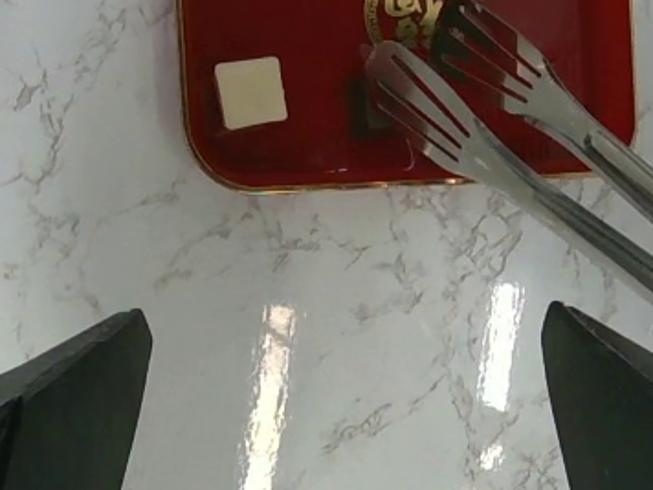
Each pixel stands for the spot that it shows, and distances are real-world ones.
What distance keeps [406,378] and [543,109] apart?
0.15 meters

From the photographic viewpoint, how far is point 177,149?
310 mm

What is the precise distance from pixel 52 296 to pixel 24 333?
1.8cm

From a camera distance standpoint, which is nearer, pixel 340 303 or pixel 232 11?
pixel 232 11

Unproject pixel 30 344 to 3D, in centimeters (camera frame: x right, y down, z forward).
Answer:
(-11.9, 4.0, 29.2)

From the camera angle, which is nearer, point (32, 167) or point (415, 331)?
point (32, 167)

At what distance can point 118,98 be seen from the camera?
11.86 inches

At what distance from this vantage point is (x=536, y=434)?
38.2 centimetres

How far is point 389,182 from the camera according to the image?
323mm

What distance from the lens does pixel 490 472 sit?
0.37m

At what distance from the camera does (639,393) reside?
98 millimetres

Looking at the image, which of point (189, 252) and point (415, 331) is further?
point (415, 331)

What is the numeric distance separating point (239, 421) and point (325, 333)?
0.06m

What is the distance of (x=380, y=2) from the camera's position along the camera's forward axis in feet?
1.12

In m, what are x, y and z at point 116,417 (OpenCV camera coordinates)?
(-0.038, 0.031, 0.131)

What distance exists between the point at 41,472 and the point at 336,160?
0.813 feet

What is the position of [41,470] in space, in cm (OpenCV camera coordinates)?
(-3.9, 3.1, 10.0)

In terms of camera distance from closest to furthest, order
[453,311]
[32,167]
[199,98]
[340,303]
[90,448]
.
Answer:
[90,448] < [32,167] < [199,98] < [340,303] < [453,311]

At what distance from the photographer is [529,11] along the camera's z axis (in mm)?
372

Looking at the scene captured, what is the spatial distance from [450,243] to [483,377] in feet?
0.24

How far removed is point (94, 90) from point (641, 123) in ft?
0.97

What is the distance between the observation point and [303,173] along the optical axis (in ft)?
1.07

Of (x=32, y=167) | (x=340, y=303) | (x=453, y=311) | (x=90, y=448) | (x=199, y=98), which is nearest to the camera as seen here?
(x=90, y=448)
